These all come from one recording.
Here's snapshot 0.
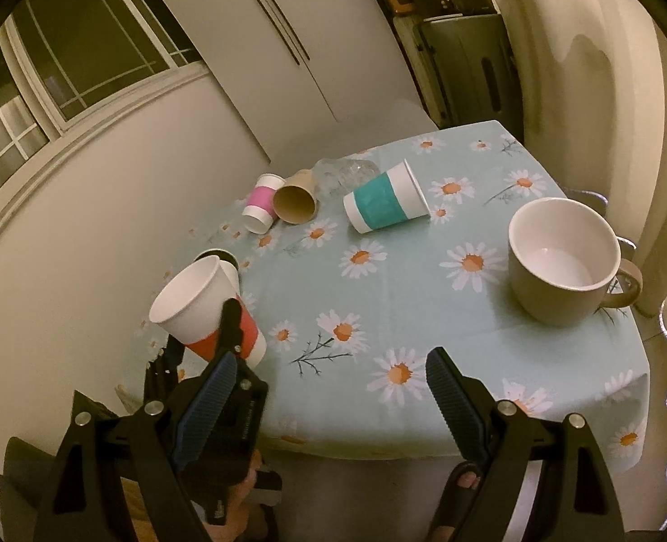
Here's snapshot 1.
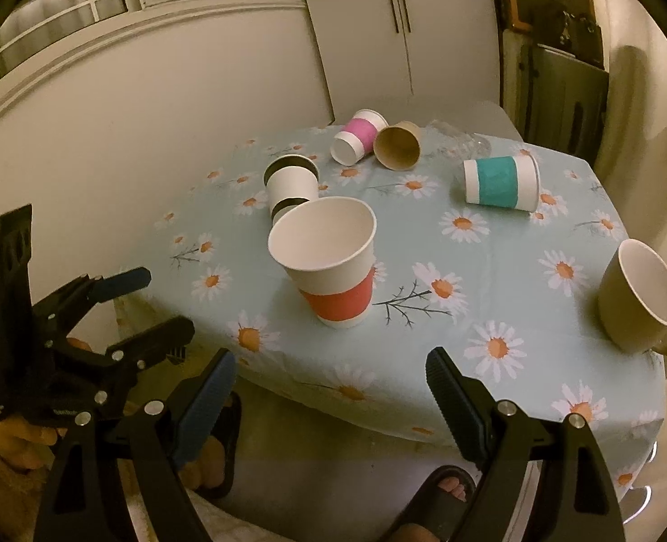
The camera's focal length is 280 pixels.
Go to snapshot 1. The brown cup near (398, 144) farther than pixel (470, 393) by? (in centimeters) around 30.2 centimeters
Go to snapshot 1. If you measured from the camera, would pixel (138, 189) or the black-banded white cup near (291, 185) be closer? the black-banded white cup near (291, 185)
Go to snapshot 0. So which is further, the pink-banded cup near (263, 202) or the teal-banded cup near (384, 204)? the pink-banded cup
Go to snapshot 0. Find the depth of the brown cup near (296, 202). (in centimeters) around 44.1 centimeters
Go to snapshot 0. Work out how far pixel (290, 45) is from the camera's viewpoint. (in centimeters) around 109.4 centimeters
